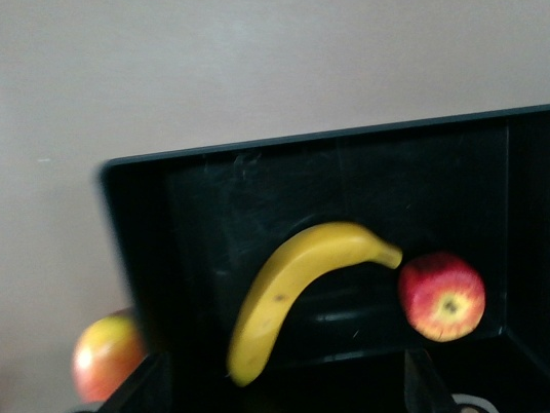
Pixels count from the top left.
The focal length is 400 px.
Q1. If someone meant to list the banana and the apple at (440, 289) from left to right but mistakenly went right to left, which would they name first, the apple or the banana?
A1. the apple

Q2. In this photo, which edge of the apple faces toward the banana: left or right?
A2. left

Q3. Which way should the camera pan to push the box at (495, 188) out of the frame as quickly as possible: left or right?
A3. left

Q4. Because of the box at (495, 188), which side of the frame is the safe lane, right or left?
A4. left

